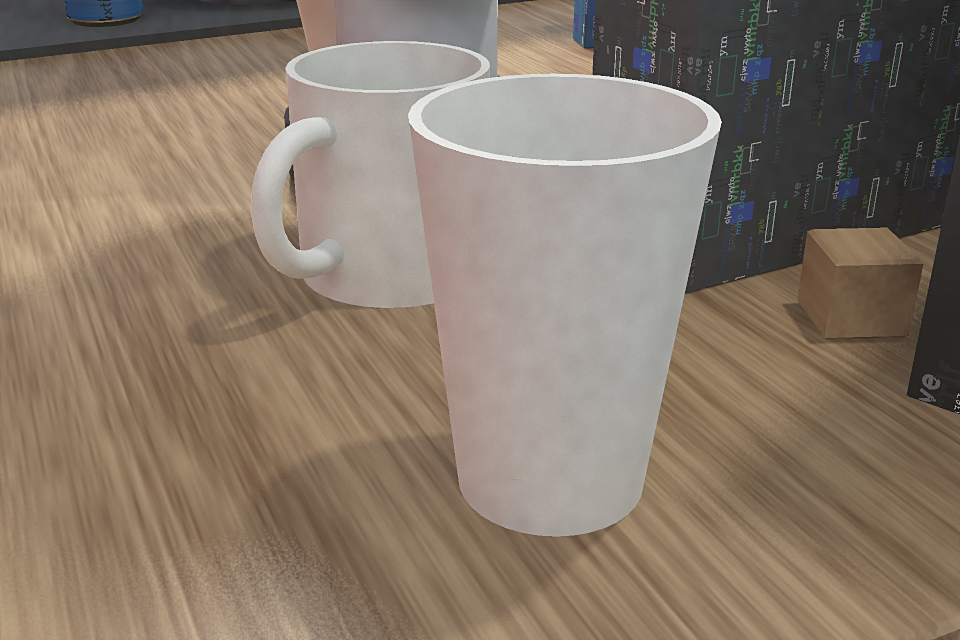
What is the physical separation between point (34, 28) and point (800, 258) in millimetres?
587

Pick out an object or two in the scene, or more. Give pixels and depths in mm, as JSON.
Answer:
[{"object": "mug", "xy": [355, 170], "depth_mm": 384}, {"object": "cup", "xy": [558, 282], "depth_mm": 247}]

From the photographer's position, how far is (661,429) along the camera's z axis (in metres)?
0.33

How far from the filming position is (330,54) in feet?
1.40

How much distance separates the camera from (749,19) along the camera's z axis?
1.241 ft

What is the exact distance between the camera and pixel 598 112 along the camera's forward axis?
11.62 inches

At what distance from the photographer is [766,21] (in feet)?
1.25

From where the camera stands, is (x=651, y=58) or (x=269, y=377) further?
(x=651, y=58)

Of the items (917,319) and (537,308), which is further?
(917,319)

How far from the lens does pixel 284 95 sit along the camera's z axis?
657 mm

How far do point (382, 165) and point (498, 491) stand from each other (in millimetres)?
142

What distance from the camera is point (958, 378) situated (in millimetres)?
337

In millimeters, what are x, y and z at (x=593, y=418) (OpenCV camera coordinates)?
(27, 24, 269)

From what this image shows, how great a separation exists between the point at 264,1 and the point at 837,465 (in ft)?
2.18

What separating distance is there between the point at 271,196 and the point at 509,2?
1.912ft

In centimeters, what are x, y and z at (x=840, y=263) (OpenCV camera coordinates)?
(12.1, -1.9, 37.1)

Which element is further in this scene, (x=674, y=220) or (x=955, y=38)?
(x=955, y=38)

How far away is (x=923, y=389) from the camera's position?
34.6 cm
